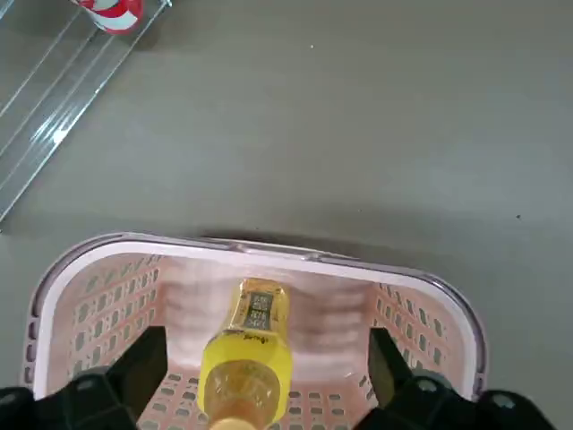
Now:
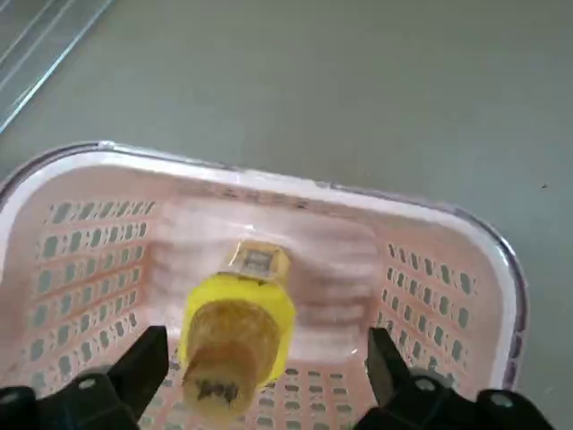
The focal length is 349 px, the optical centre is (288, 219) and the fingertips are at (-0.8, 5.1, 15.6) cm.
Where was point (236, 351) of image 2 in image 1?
[246, 406]
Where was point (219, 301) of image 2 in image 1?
[229, 362]
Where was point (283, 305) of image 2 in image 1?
[283, 360]
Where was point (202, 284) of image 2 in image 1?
[214, 342]
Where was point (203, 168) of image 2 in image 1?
[208, 250]
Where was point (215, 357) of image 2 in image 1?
[229, 416]
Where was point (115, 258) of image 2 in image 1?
[134, 306]
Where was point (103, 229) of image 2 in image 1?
[123, 285]
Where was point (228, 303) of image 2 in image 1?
[237, 363]
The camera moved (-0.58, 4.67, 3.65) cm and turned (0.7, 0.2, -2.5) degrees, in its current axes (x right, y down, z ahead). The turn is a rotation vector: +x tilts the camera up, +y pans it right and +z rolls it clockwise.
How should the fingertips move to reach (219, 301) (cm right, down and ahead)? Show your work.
In image 1: (229, 362)
Lens distortion: small
Without the rotation = (229, 362) rotated by (-0.7, -0.2, 2.5) degrees = (221, 364)
Parallax in y = 364 - 301 = 63 px
Pixels from centre = 364 - 219 = 145 px
Depth = (focal length * move down - pixels from centre * move ahead) / parallax = (349 * 4.67 - 145 * 3.65) / 63 = (1629.83 - 529.25) / 63 = 1100.58 / 63 = 17.5 cm
Right of the camera = (x - centre x) * depth / focal length = (219 - 288) * 17.5 / 349 = -3.5 cm
Down from the camera = (y - centre y) * depth / focal length = (301 - 219) * 17.5 / 349 = 4.1 cm
Offset = (right, down, depth) - fingertips = (-3.5, 4.1, 17.5) - (-0.8, 5.1, 15.6) = (-2.7, -1.0, 1.9) cm
Is that point where the fingertips would close? no
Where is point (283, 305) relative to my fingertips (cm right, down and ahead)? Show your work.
In image 1: (283, 360)
Lens distortion: small
Without the rotation = (283, 360) rotated by (-0.7, -0.2, 2.5) degrees = (275, 365)
Parallax in y = 365 - 305 = 60 px
Pixels from centre = 365 - 219 = 146 px
Depth = (focal length * move down - pixels from centre * move ahead) / parallax = (349 * 4.67 - 146 * 3.65) / 60 = (1629.83 - 532.9) / 60 = 1096.93 / 60 = 18.3 cm
Right of the camera = (x - centre x) * depth / focal length = (283 - 288) * 18.3 / 349 = -0.3 cm
Down from the camera = (y - centre y) * depth / focal length = (305 - 219) * 18.3 / 349 = 4.5 cm
Offset = (right, down, depth) - fingertips = (-0.3, 4.5, 18.3) - (-0.8, 5.1, 15.6) = (0.5, -0.6, 2.7) cm
Is that point where the fingertips would close? no
